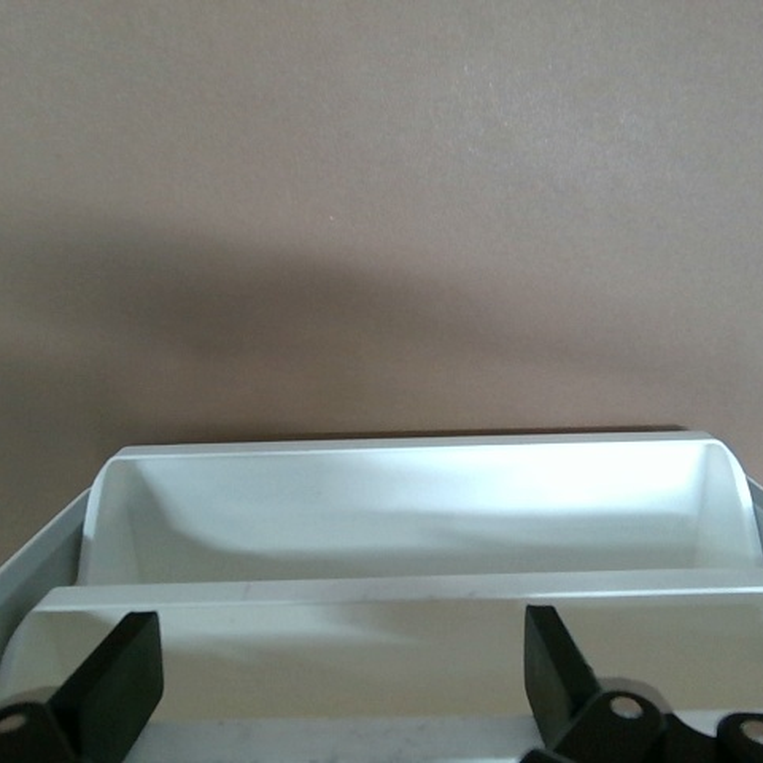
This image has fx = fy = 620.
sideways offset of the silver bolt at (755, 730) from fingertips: 68 millimeters to the right
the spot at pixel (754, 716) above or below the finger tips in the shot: below
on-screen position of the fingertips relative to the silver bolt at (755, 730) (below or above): above
